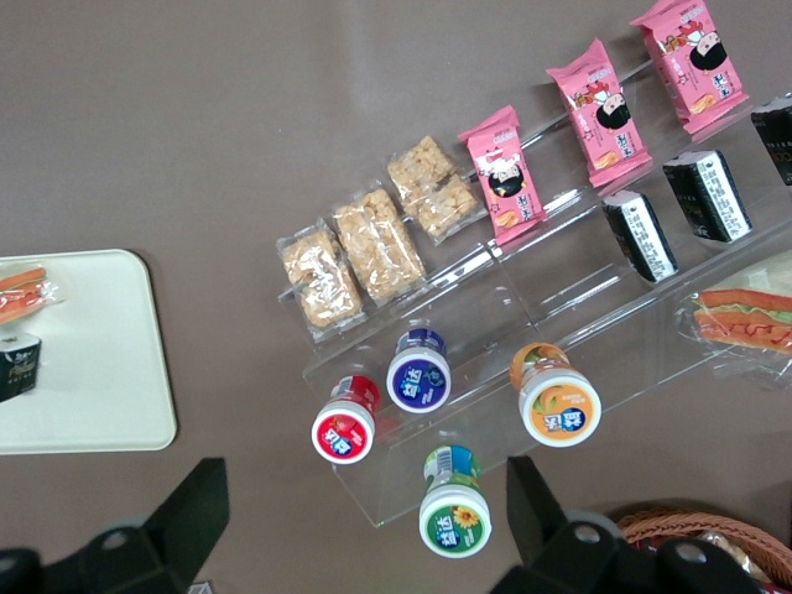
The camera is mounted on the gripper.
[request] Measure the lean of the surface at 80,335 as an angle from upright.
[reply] approximately 90 degrees
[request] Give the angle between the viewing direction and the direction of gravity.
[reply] approximately 13 degrees
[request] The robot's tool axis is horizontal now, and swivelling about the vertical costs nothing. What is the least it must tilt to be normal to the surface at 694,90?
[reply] approximately 87 degrees
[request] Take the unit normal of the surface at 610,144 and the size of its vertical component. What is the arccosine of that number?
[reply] approximately 4 degrees
